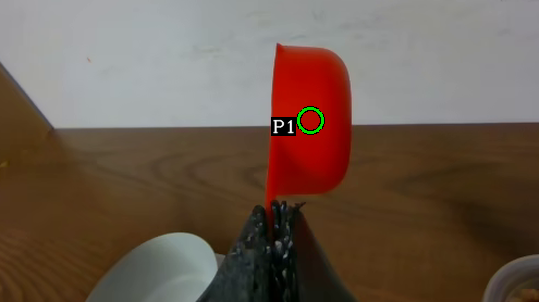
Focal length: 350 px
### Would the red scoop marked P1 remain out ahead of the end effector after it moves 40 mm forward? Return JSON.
{"answer": false}

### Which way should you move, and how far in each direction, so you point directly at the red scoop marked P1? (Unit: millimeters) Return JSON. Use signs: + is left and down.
{"left_mm": -12, "down_mm": -29}

